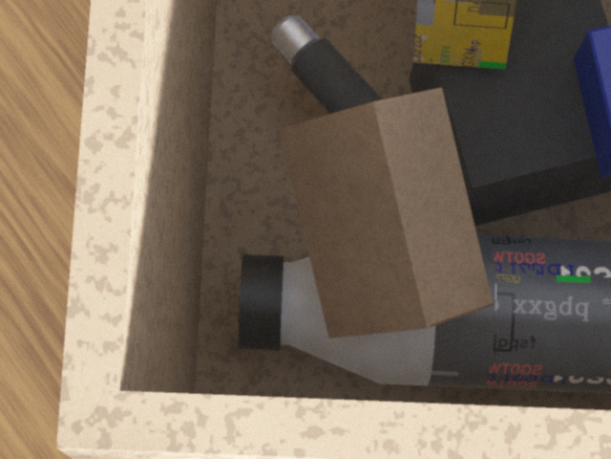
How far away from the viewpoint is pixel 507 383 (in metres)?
0.471

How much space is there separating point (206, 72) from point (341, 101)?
4.5 centimetres

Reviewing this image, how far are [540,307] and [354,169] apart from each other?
81 mm

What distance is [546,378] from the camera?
467 millimetres

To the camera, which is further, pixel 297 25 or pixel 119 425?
pixel 297 25

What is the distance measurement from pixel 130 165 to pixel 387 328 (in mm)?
147

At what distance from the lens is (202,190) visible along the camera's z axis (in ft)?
1.632

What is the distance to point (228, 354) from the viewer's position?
502 mm

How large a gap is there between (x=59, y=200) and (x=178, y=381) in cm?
11.7

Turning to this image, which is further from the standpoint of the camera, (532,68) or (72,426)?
(532,68)

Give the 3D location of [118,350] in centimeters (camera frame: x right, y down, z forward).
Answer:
(-3.5, 2.2, 28.3)

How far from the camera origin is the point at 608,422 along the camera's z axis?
0.922 feet

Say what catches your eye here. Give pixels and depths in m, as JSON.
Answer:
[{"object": "bottle", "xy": [478, 349], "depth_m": 0.460}, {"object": "plug", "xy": [321, 67], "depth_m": 0.487}]

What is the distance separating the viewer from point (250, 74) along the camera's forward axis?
0.525 metres

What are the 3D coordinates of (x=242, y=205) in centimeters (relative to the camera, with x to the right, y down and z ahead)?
(-2.1, -0.8, 51.4)

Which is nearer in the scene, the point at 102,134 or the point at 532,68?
the point at 102,134

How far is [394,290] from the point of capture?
0.415 meters

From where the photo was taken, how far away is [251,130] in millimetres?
521
